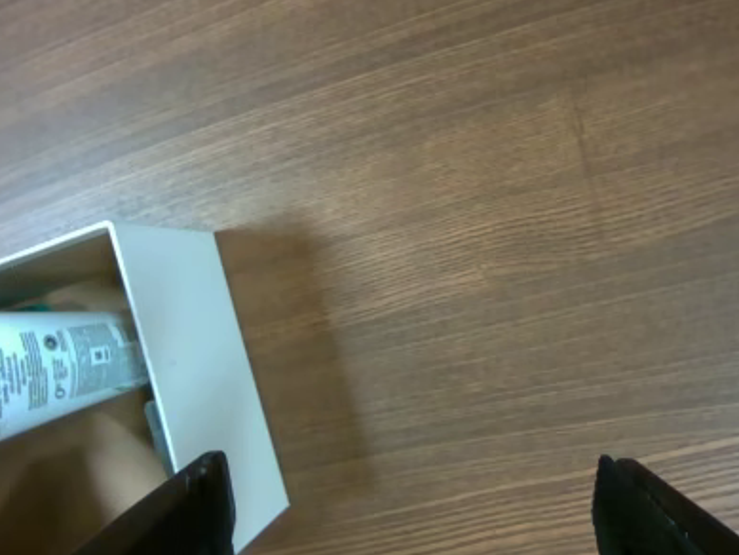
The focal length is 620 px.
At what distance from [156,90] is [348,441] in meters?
0.27

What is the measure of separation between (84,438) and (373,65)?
0.32 metres

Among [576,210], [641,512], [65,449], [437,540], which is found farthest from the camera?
[65,449]

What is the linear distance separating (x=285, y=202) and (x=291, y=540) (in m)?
0.22

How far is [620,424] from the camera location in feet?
1.15

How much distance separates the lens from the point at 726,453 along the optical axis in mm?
333

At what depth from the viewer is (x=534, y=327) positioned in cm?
36.2

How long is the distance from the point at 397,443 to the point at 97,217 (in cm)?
25.7

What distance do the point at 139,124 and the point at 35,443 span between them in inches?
9.24

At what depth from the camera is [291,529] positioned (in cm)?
40.7

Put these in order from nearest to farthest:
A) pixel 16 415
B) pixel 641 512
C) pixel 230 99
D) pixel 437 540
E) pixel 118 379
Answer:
pixel 641 512, pixel 16 415, pixel 118 379, pixel 437 540, pixel 230 99

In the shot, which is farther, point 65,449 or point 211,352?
point 65,449

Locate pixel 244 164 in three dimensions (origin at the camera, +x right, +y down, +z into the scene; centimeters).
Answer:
(-8.1, -7.5, 41.3)

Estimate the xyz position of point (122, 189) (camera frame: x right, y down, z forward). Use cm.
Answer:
(-16.8, -6.1, 43.8)

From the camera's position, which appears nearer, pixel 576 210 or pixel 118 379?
pixel 118 379

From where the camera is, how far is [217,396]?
0.36 meters

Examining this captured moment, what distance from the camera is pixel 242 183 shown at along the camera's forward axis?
41.3 cm

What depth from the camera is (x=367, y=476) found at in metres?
0.39

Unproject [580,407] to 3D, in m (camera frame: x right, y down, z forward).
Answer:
(0.125, 0.077, 0.355)

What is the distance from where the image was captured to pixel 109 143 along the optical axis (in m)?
0.44

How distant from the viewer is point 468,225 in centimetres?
37.2

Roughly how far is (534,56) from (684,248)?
0.14m

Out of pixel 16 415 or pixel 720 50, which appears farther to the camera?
pixel 720 50
